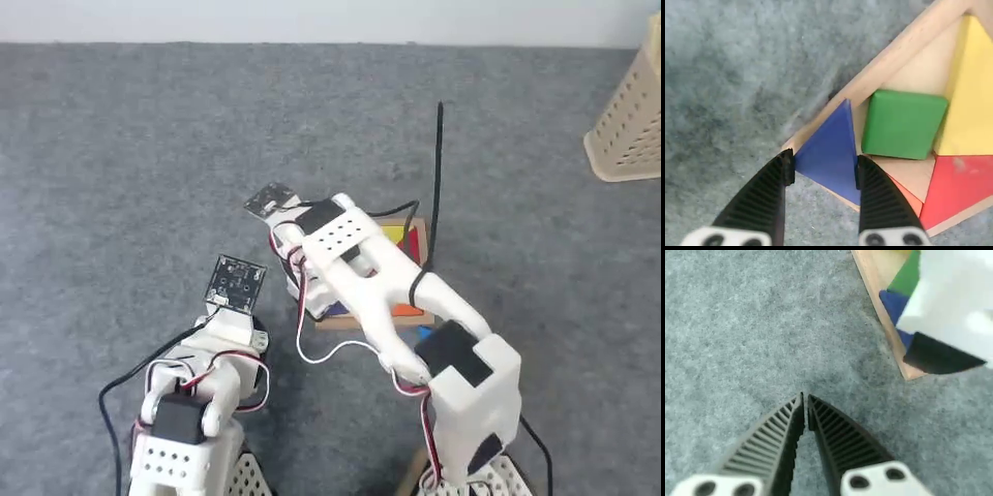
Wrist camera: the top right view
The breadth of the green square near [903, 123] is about 3.6 cm.
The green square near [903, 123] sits 11.7 cm from the camera.
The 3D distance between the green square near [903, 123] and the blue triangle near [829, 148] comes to 3.9 cm.
